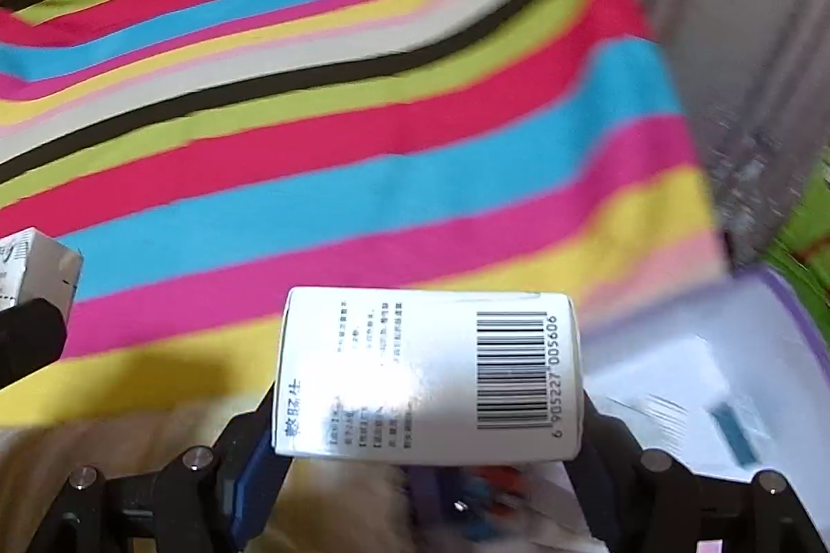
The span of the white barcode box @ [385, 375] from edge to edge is 0.04 m.
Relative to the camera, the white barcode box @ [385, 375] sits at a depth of 0.09 m.
